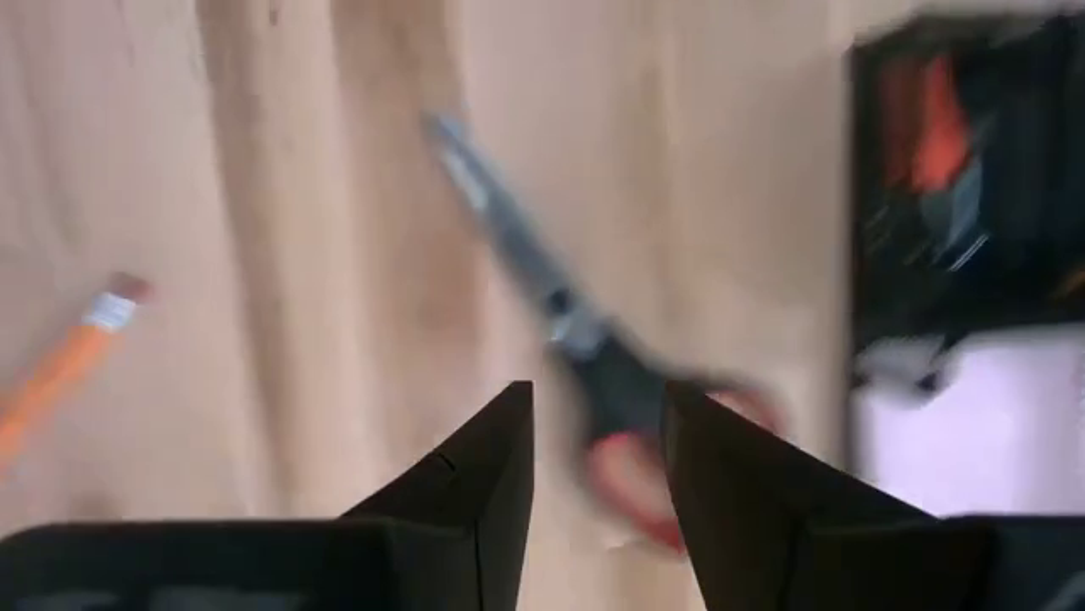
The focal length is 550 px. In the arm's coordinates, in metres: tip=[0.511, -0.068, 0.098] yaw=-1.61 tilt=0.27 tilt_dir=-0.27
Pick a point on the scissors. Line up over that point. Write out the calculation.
Scissors: pixel (619, 379)
Spot straight below the gripper: (565, 333)
Gap right in the image ~ 0.020 m
Gap up in the image ~ -0.016 m
Image right, in the arm's axes = (cos(yaw), sin(yaw)) = (cos(-1.61), sin(-1.61)) = (-0.039, -0.999)
Image up, in the arm's axes = (-sin(yaw), cos(yaw)) = (0.999, -0.039)
Move = gap right * image right + gap up * image up = 0.020 * (-0.039, -0.999) + (-0.016) * (0.999, -0.039) = (-0.017, -0.019) m
New position = tip + move = (0.511, -0.068) + (-0.017, -0.019) = (0.494, -0.087) m
Distance to move = sqrt((-0.017)**2 + (-0.019)**2) = 0.025 m
Lined up before the move (within 0.02 m)? 0.025 >= 0.02, so no
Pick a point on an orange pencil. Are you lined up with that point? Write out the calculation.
Orange pencil: pixel (73, 357)
Spot straight below the gripper: (565, 333)
Gap right in the image ~ -0.172 m
Gap up in the image ~ -0.008 m
Image right, in the arm's axes = (cos(yaw), sin(yaw)) = (cos(-1.61), sin(-1.61)) = (-0.039, -0.999)
Image up, in the arm's axes = (-sin(yaw), cos(yaw)) = (0.999, -0.039)
Move = gap right * image right + gap up * image up = -0.172 * (-0.039, -0.999) + (-0.008) * (0.999, -0.039) = (-0.001, 0.172) m
New position = tip + move = (0.511, -0.068) + (-0.001, 0.172) = (0.510, 0.104) m
Distance to move = sqrt((-0.001)**2 + 0.172**2) = 0.172 m
Lined up (within 0.02 m)? 0.172 >= 0.02, so no
